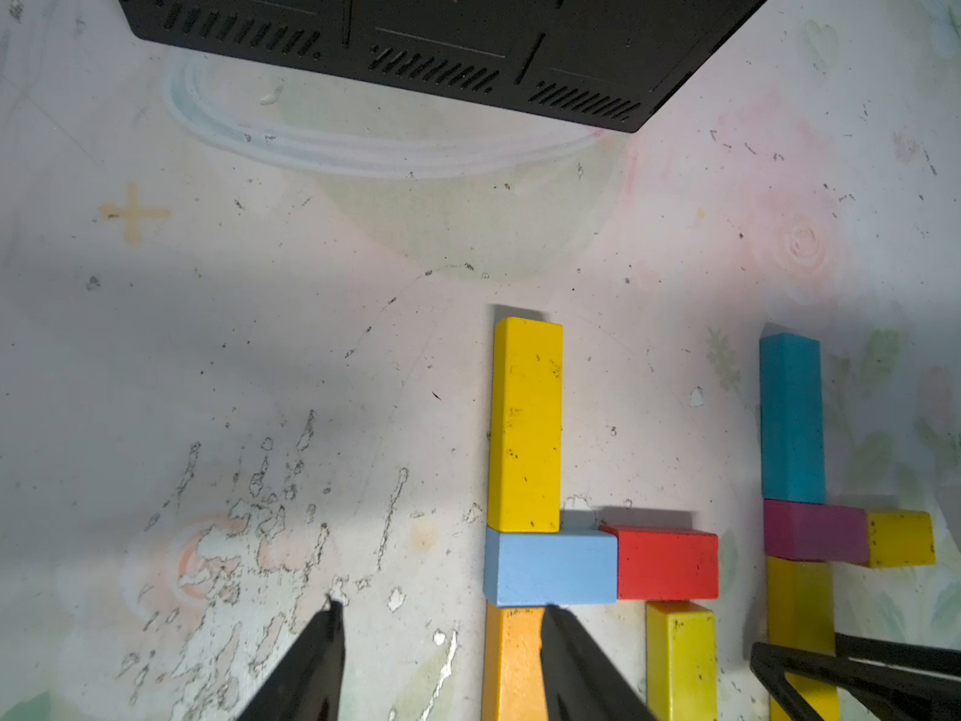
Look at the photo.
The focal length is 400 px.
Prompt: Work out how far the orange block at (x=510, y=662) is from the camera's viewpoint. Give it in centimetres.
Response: 16.9 centimetres, roughly.

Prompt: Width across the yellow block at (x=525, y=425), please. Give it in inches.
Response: 1.3 inches, roughly.

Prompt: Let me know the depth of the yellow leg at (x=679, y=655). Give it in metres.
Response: Maybe 0.191 metres.

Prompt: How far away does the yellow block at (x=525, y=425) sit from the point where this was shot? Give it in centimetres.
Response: It's 18.2 centimetres away.

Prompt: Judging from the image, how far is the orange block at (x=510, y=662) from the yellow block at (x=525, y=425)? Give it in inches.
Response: I'd say 3.6 inches.

